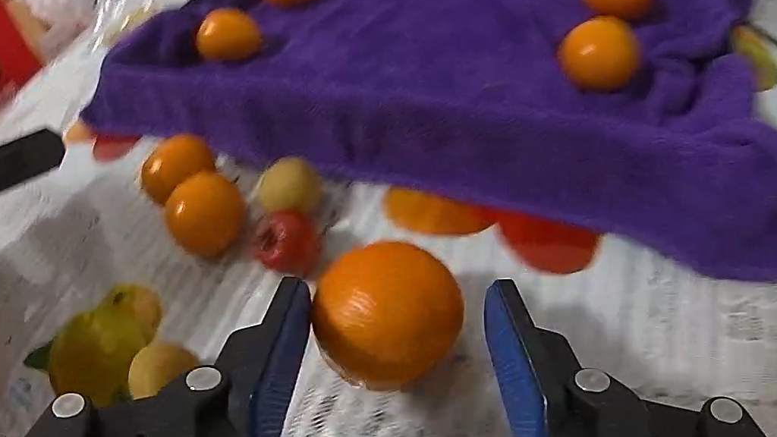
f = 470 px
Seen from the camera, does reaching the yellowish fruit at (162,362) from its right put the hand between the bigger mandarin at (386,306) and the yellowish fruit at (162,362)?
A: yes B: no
A
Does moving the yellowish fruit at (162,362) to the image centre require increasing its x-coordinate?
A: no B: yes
B
